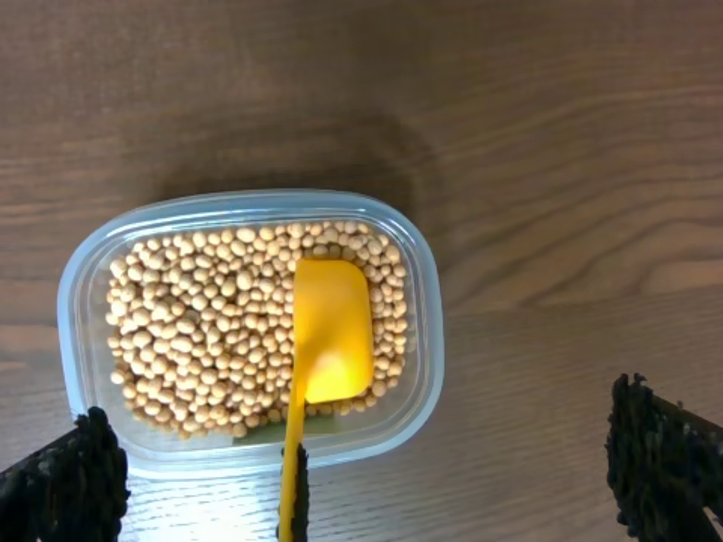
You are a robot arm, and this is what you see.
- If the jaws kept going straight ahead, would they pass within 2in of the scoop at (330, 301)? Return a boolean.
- True
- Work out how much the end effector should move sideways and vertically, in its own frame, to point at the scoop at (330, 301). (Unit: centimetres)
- Left: 0.8cm; down: 3.0cm.
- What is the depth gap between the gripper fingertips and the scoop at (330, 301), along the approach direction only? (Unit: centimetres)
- 11.5cm.
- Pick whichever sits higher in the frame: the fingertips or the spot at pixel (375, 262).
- The spot at pixel (375, 262).
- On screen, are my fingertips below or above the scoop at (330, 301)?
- Below.
